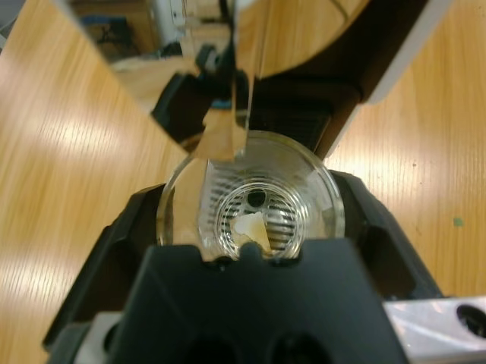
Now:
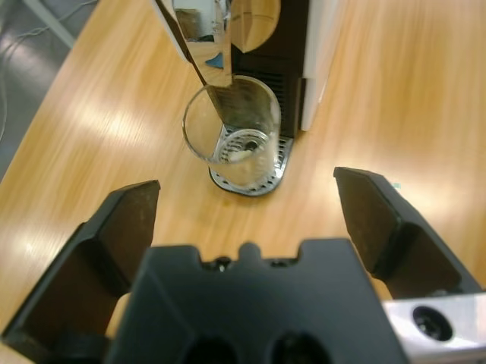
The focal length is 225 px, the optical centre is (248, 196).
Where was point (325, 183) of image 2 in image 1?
hidden
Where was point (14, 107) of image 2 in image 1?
out of view
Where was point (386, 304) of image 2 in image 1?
on the gripper
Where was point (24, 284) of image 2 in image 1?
out of view
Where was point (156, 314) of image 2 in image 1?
on the gripper
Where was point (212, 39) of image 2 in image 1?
moved
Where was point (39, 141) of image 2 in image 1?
out of view
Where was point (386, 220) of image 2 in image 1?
on the gripper
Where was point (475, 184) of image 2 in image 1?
out of view
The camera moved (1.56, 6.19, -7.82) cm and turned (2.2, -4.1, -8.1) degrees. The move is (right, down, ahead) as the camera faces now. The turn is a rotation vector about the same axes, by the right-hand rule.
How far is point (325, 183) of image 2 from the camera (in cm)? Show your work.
In image 1: hidden, so can't triangulate
Depth by eye ≈ 25.2 cm
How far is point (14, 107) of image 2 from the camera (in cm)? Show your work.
In image 1: out of view, so can't triangulate
Depth by eye ≈ 147.0 cm
